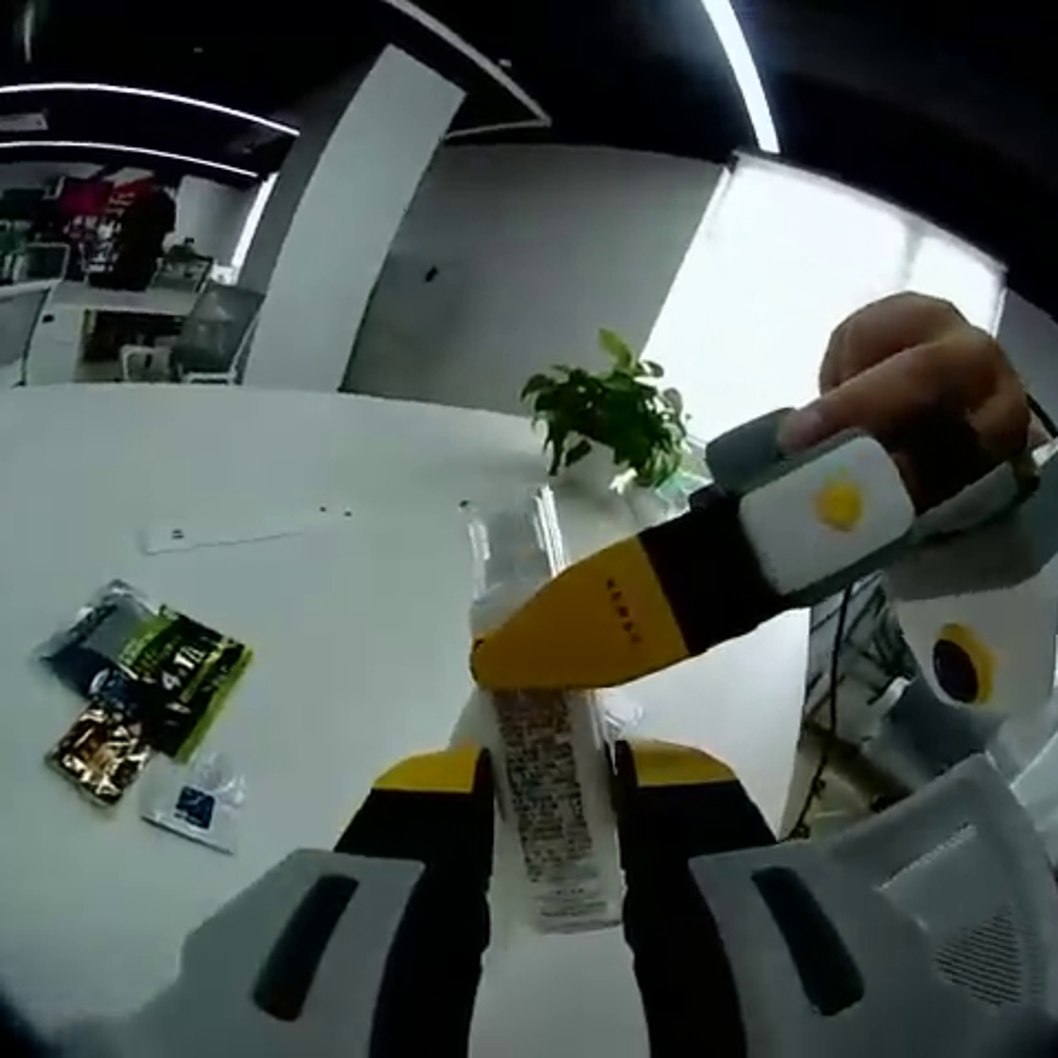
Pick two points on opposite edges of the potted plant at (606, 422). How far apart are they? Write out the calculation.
Actual size: about 33.2 cm
Edge pixels: (570, 366), (648, 486)
Size in the image = sqrt((648 - 570)^2 + (486 - 366)^2) = 143 px
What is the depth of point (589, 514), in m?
0.934
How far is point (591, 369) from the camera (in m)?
2.591
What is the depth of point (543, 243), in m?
2.642
